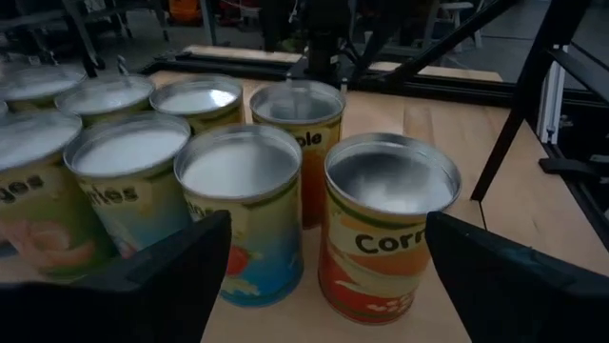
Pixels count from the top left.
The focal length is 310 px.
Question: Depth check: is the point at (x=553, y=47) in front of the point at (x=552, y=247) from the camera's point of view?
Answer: No

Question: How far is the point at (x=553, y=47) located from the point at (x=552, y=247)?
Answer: 333mm

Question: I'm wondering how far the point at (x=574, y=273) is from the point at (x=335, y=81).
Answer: 544mm

